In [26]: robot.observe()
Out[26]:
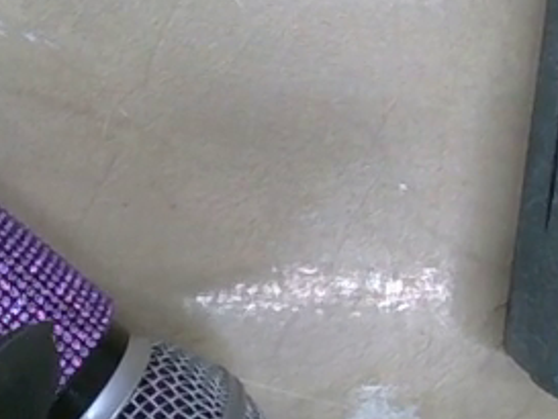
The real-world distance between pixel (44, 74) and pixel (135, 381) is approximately 7.2 centimetres.
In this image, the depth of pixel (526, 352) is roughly 22.5 centimetres.
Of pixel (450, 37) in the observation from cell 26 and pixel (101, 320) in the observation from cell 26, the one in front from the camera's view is pixel (101, 320) in the observation from cell 26.
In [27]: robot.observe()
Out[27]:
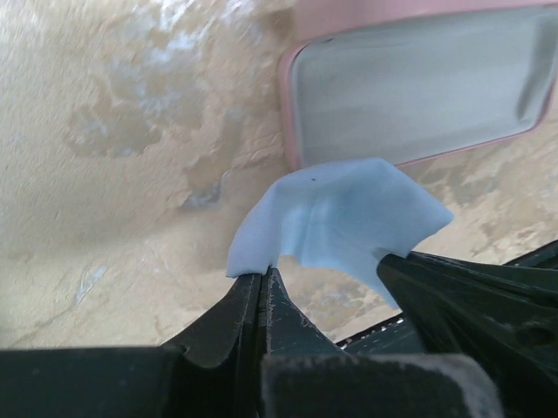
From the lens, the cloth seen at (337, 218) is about 17.8 centimetres away.
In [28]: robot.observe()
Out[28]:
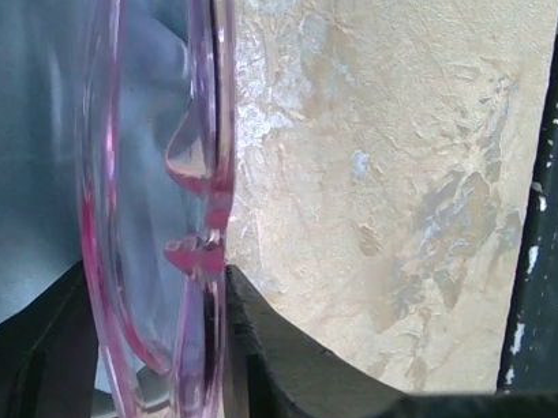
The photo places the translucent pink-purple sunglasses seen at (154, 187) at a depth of 14.0 centimetres.
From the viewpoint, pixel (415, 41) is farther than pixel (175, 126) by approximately 3.4 centimetres.
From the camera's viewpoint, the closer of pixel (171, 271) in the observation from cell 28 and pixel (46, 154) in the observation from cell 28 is pixel (46, 154) in the observation from cell 28.
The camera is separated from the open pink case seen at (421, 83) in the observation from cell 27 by 19.8 centimetres.
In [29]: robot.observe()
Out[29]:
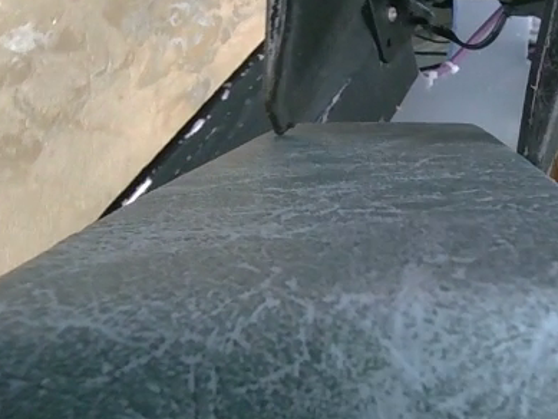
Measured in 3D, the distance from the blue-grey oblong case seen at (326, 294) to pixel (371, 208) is 2.6 centimetres.
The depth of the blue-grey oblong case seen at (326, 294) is 5.1 centimetres.
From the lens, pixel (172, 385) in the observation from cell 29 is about 5.2 centimetres away.
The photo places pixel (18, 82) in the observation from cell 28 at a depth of 11.6 centimetres.
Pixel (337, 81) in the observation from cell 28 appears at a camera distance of 16.5 centimetres.
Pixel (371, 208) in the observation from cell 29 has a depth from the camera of 7.5 centimetres.
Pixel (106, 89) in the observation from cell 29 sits 26.3 centimetres from the camera.
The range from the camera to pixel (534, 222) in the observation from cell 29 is 6.4 centimetres.
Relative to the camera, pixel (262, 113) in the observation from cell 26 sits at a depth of 21.3 centimetres.
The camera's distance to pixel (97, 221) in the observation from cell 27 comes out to 17.2 centimetres.
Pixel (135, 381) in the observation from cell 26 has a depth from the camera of 18.0 centimetres.
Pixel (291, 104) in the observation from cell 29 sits 16.3 centimetres from the camera.
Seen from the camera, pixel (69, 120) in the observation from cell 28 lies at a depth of 12.7 centimetres.
